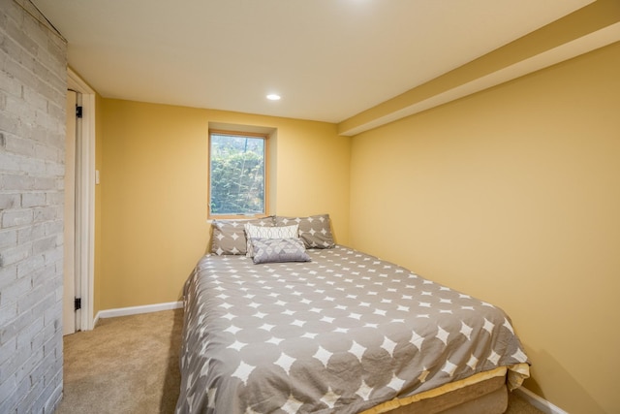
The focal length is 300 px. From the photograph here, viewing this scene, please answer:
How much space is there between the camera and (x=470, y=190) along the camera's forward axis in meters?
2.35

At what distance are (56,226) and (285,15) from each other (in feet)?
5.76

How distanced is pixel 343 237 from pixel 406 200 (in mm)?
1229

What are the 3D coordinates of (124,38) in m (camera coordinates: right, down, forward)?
(-1.14, -1.04, 1.83)

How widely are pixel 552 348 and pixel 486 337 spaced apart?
0.53 meters

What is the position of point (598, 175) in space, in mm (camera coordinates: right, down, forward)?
(1563, -168, 1613)

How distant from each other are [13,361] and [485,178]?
292cm

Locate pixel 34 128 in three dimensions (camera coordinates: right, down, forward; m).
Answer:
(-1.38, -0.39, 1.49)

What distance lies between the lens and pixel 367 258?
300 centimetres

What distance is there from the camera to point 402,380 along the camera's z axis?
1.41 m

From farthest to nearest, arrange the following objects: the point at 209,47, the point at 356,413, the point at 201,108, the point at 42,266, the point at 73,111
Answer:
the point at 201,108 → the point at 73,111 → the point at 209,47 → the point at 42,266 → the point at 356,413

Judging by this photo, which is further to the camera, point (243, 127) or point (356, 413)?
point (243, 127)

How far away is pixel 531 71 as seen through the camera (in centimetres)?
190

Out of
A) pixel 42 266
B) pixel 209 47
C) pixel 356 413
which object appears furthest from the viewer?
pixel 209 47

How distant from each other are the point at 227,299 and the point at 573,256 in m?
2.05

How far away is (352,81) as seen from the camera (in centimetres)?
249

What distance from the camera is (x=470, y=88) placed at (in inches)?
87.3

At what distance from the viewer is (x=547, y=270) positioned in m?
1.83

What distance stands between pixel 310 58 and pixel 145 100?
1.91 metres

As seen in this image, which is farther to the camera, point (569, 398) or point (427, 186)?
point (427, 186)

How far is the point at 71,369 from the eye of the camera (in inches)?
83.0

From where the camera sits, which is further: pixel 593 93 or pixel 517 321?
pixel 517 321

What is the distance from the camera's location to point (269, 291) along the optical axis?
79.9 inches
